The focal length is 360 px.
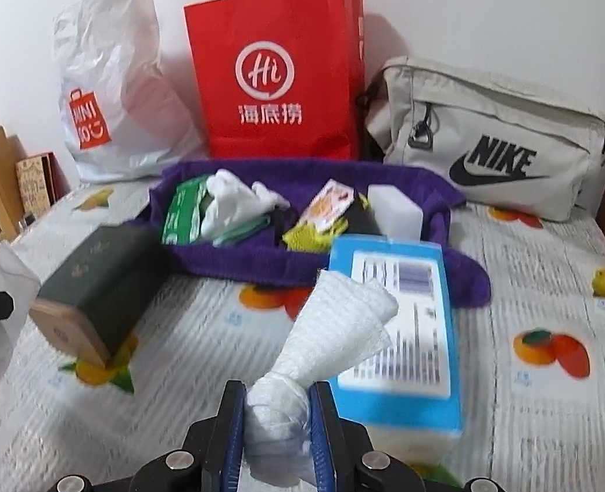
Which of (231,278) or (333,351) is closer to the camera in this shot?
(333,351)

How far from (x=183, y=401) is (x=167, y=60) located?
0.61 meters

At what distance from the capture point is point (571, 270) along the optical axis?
338mm

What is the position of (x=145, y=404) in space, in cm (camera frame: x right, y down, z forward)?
(-11.6, 11.4, 22.6)

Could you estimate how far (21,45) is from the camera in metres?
0.59

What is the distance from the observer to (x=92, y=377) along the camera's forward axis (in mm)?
244

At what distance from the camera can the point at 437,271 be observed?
9.69 inches

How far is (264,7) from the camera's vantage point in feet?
1.30

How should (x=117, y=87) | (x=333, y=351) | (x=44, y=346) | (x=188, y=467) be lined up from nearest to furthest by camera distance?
(x=188, y=467) → (x=333, y=351) → (x=44, y=346) → (x=117, y=87)

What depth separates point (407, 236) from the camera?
311mm

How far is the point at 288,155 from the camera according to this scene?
1.685 feet

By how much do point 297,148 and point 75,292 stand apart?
0.36 metres

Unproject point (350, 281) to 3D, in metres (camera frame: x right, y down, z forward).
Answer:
(0.019, 0.014, 0.144)

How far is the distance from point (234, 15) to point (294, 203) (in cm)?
27.9

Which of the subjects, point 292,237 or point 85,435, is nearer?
point 85,435

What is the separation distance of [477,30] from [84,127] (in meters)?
0.63

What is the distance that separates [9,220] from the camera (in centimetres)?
79.5

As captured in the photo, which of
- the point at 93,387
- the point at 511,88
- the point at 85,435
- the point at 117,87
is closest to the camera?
the point at 85,435

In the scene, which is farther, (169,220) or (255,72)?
(255,72)

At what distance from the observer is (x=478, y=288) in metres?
0.30

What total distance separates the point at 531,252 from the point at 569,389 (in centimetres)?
19.0

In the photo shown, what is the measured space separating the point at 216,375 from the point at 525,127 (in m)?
0.46

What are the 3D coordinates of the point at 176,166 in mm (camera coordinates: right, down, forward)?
(-178, -118, 485)
